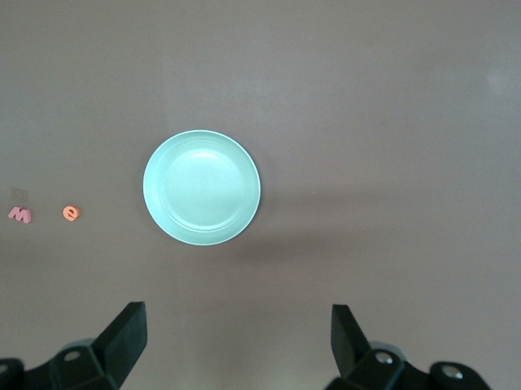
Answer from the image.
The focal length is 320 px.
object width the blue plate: 19.8 cm.
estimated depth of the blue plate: 55.2 cm.
